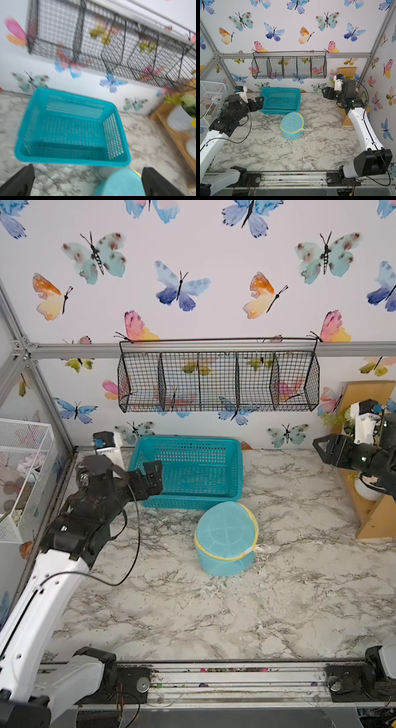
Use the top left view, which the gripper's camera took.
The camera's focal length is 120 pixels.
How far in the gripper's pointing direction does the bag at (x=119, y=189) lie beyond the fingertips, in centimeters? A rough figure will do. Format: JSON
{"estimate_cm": 13}
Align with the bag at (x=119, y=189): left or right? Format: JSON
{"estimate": "right"}
